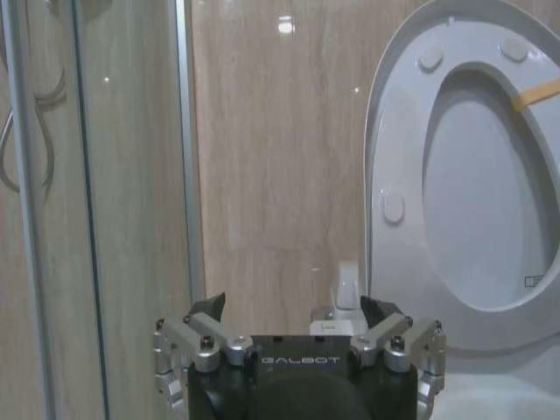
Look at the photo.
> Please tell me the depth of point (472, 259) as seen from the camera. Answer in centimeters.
Around 49.9 centimeters
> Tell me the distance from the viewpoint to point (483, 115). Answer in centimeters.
Around 51.2 centimeters
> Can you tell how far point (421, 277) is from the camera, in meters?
Around 0.440 meters
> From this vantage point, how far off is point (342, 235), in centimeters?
Around 76.9 centimeters
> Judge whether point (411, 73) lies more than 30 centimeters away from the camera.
Yes
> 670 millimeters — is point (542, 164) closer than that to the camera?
Yes
